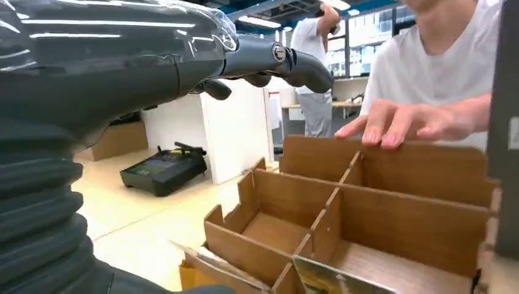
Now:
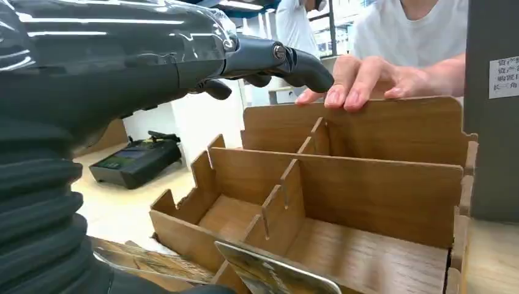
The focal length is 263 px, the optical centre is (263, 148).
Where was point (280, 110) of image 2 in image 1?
[319, 141]
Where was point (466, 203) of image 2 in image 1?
[491, 241]
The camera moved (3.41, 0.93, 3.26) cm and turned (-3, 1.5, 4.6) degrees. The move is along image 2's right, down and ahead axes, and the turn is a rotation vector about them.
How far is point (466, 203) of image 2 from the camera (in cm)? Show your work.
In image 1: (491, 241)
Lens distortion: small
With the camera's turn undone = (491, 241) rotated by (3, -1.5, -4.6) degrees = (482, 206)
Parallax in x = 482 - 466 = 16 px
Pixels from centre = 482 - 263 = 219 px
Depth = (focal length * move right - pixels from centre * move ahead) / parallax = (263 * 3.41 - 219 * 3.26) / 16 = (896.83 - 713.94) / 16 = 182.89 / 16 = 11.4 cm
